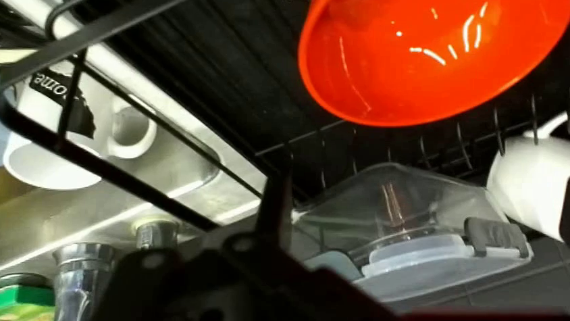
| 3D dist the glossy red-orange round plastic-looking bowl seen at column 444, row 23 to pixel column 346, row 230 | 15.0 cm |
| 3D dist pixel column 73, row 149 to pixel column 21, row 161 | 29.6 cm |
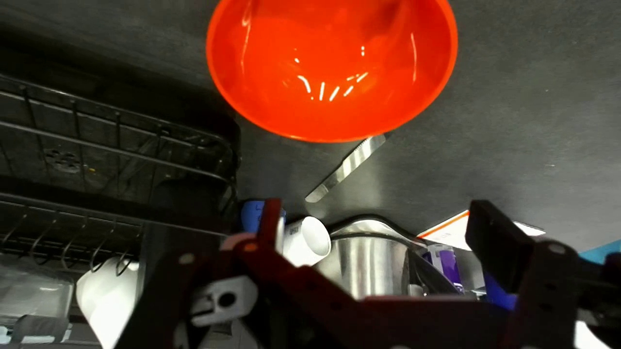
| 3D dist the knife seen at column 347, row 166 to the bowl seen at column 332, row 68 | 13.0 cm |
| 3D dist pixel column 219, row 76 to pixel column 317, row 229 | 28.6 cm |
